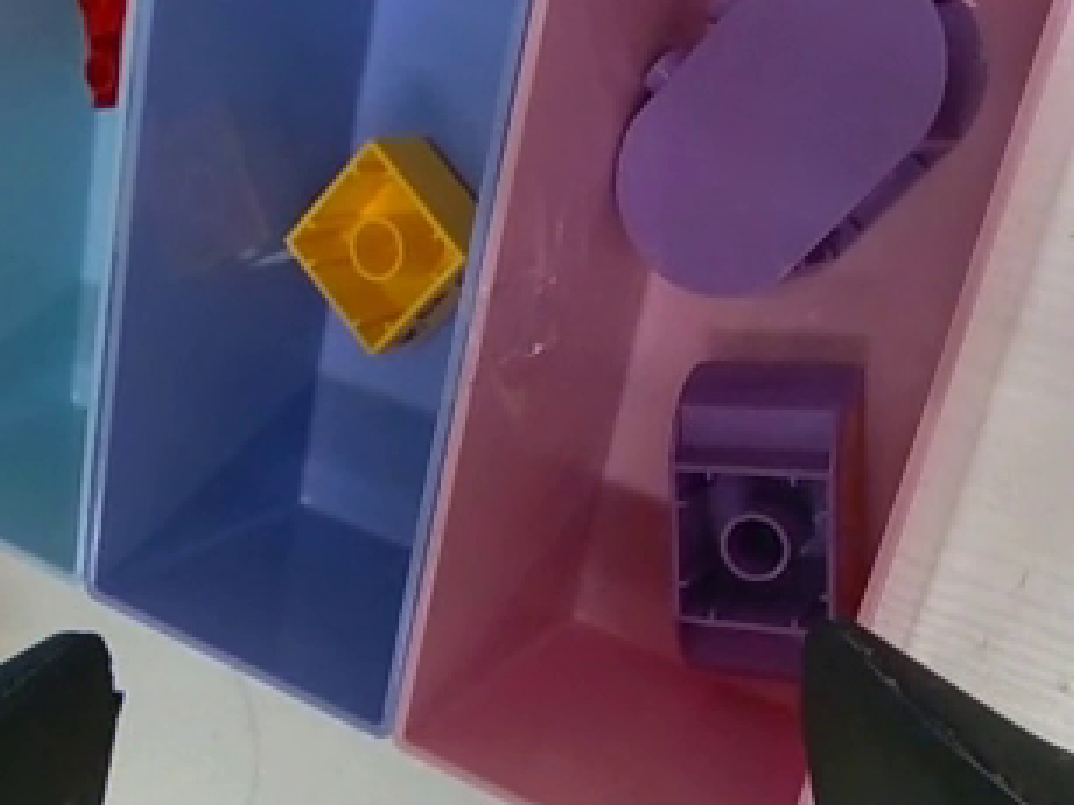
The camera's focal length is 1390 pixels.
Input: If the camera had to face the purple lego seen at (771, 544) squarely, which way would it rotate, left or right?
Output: right
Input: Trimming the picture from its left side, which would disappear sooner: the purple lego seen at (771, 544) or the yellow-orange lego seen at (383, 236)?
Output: the yellow-orange lego
